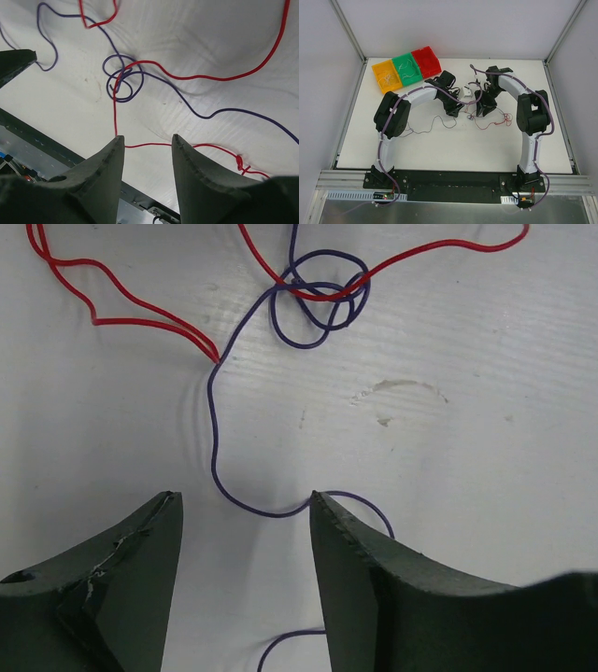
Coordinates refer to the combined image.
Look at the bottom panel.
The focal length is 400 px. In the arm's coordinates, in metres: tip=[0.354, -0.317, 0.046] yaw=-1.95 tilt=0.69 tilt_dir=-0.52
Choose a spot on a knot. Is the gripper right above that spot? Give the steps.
Knot: pixel (320, 303)
Going straight down, the gripper lands at: (241, 479)
Gap right in the image ≈ 0.033 m
Gap up in the image ≈ 0.074 m
Image right, in the arm's axes = (cos(yaw), sin(yaw)) = (cos(-1.95), sin(-1.95)) = (-0.370, -0.929)
Image up, in the arm's axes = (-sin(yaw), cos(yaw)) = (0.929, -0.370)
Move = gap right × image right + gap up × image up = 0.033 × (-0.370, -0.929) + 0.074 × (0.929, -0.370) = (0.057, -0.058) m
Goal = tip + move = (0.354, -0.317) + (0.057, -0.058) = (0.411, -0.375) m
Distance to move = √(0.057² + (-0.058)²) = 0.081 m
Lined up (within 0.02 m)? 0.081 ≥ 0.02, so no
